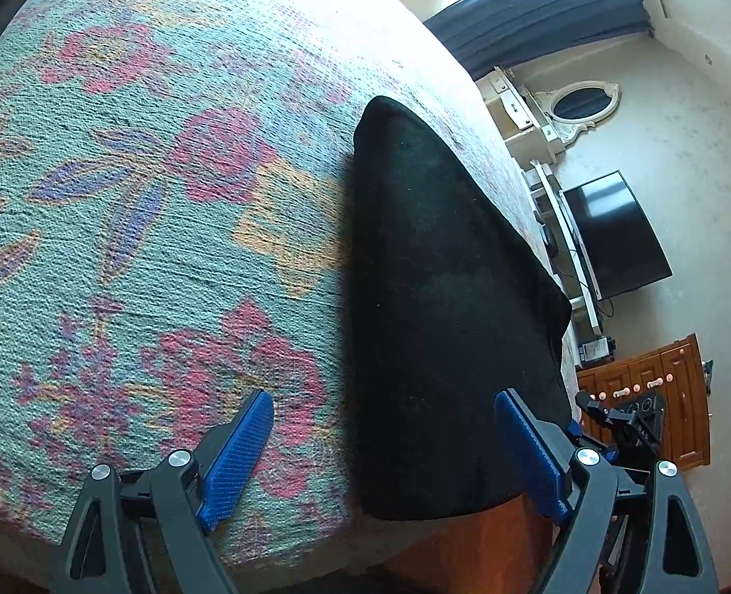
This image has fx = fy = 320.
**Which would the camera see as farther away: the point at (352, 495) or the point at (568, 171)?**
the point at (568, 171)

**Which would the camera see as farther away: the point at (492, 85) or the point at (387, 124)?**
the point at (492, 85)

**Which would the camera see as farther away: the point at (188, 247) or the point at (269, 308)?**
the point at (269, 308)

